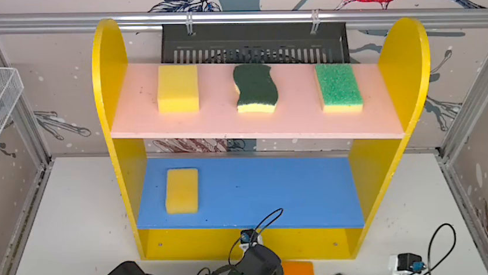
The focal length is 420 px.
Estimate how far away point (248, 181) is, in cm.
97.5
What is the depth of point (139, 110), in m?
0.73
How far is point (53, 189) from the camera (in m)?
1.17
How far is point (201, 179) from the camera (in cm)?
97.8
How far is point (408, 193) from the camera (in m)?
1.15
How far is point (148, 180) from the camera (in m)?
0.98
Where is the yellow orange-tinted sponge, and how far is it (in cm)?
(181, 184), 94.6 cm
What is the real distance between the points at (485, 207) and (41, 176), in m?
1.23
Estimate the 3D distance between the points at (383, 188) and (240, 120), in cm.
31.5
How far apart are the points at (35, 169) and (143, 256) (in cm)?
50.8
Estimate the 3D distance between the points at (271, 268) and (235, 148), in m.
0.58
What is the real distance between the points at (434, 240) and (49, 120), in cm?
102.4
